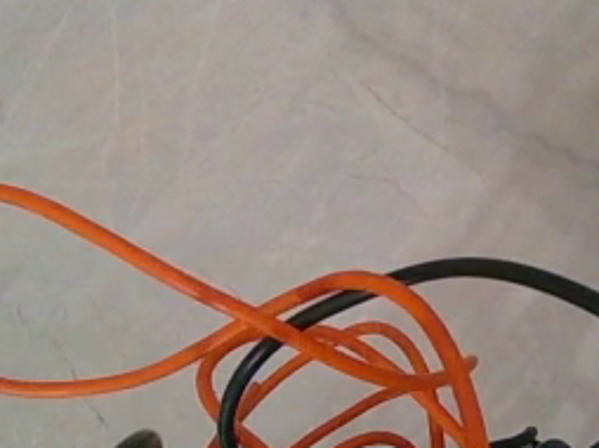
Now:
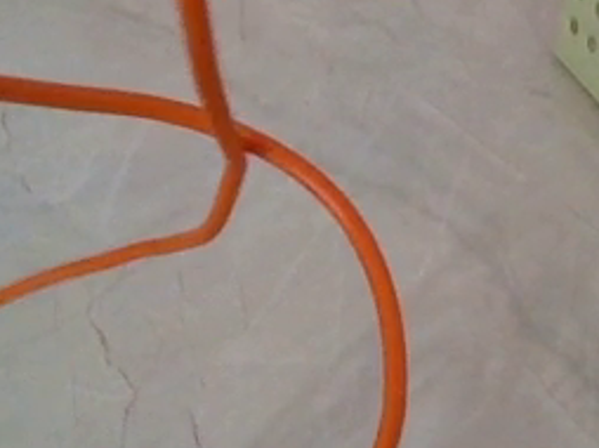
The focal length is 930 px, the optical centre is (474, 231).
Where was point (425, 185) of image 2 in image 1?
out of view
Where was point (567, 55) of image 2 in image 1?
out of view
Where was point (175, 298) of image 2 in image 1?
out of view
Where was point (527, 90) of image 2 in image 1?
out of view
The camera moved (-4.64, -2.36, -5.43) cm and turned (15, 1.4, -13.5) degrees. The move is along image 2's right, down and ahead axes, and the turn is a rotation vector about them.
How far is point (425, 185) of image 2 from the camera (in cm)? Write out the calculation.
Same point in image 1: out of view, so can't triangulate
Depth by eye ≈ 33.2 cm
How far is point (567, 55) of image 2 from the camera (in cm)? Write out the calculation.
Same point in image 1: out of view, so can't triangulate
Depth by eye ≈ 40.1 cm
